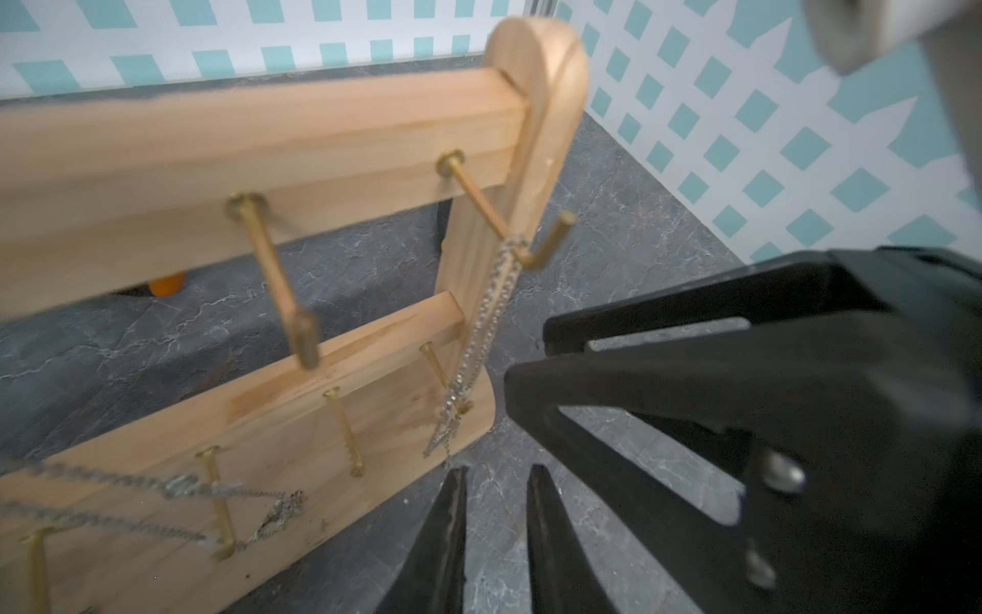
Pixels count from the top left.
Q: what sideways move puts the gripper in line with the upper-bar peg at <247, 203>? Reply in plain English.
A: Centering the tool tip on the upper-bar peg at <247, 203> calls for a sideways translation of 4.1 centimetres left.
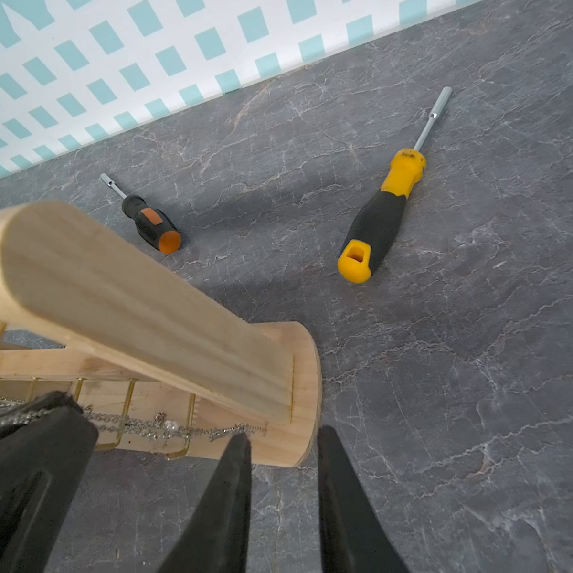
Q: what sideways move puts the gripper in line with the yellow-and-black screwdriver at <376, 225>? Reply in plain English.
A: Centering the tool tip on the yellow-and-black screwdriver at <376, 225> calls for a sideways translation of 6.7 centimetres right.
